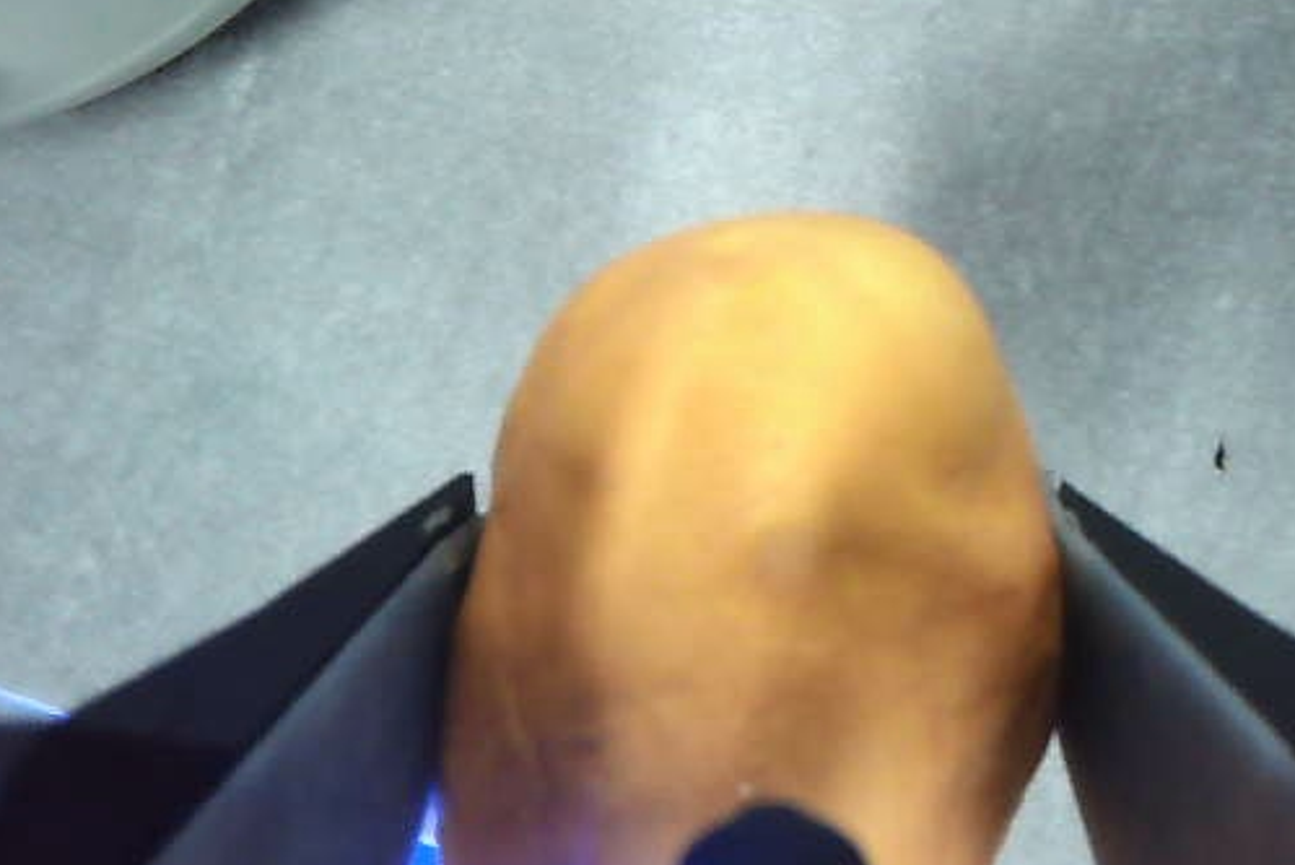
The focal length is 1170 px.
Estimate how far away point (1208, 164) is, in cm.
25.9
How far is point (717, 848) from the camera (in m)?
0.08
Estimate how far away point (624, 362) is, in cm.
10.2
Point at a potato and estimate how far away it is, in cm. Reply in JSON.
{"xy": [761, 570], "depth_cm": 9.0}
